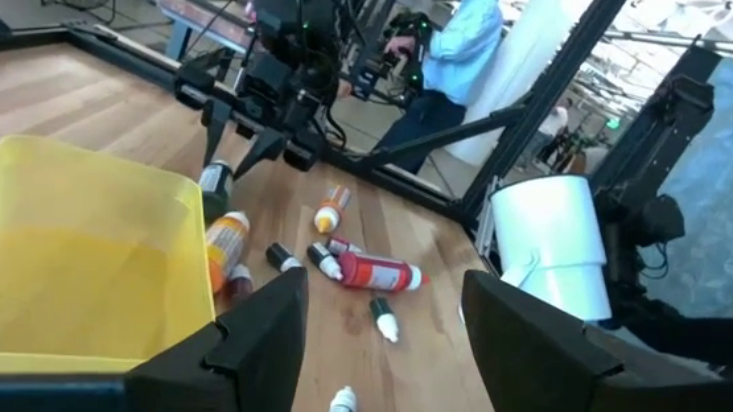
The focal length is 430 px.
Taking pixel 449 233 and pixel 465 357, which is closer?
pixel 465 357

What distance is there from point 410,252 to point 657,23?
11.640 feet

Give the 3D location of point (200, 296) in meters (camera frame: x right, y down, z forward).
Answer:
(-0.101, 0.055, 0.255)

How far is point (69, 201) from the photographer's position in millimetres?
307

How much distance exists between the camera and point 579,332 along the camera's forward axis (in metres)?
0.073

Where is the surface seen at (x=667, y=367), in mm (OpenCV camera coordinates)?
(44, 24, 62)

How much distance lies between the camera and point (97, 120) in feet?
1.608

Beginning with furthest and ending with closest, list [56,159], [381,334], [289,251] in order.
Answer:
1. [289,251]
2. [381,334]
3. [56,159]

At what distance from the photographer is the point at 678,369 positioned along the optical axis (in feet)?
0.203

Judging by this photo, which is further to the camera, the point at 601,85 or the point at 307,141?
the point at 601,85

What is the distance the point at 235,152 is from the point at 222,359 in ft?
1.897

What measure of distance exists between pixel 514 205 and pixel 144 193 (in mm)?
364

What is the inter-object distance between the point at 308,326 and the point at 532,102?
556 millimetres

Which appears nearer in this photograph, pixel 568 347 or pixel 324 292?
pixel 568 347

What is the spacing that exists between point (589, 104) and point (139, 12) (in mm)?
4181

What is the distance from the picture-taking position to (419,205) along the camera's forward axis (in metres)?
0.802

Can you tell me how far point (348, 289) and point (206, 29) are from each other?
60.26 inches

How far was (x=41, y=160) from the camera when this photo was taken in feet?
0.937

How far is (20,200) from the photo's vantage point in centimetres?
29.2

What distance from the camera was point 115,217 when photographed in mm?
327

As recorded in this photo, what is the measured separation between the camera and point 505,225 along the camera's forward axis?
0.479 metres

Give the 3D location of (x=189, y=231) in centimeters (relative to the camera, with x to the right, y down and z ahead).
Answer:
(-13.3, 1.9, 31.6)

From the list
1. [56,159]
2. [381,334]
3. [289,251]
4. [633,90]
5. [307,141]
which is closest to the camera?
[56,159]
